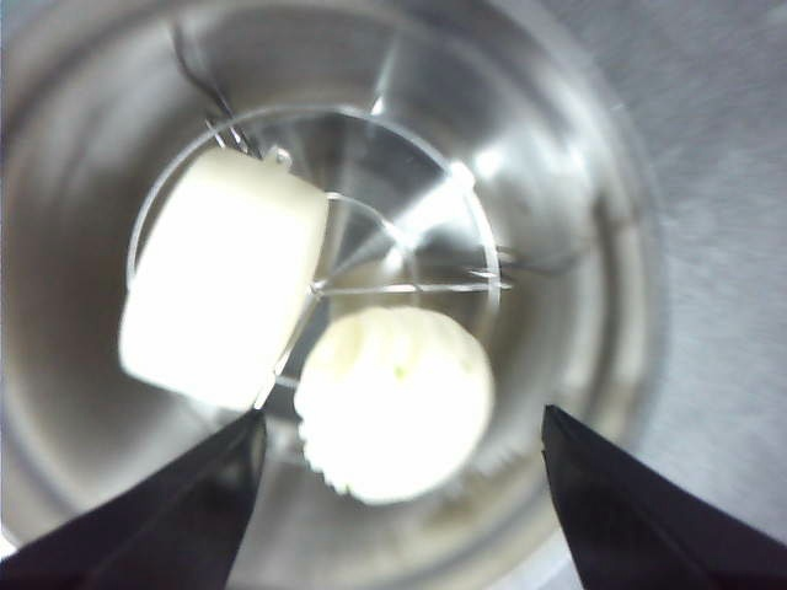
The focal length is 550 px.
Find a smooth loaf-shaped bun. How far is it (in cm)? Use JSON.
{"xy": [221, 295], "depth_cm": 13.2}
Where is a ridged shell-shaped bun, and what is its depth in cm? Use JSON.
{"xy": [396, 403], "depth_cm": 13.7}
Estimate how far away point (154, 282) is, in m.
0.132
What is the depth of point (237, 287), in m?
0.132
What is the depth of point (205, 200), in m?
0.130
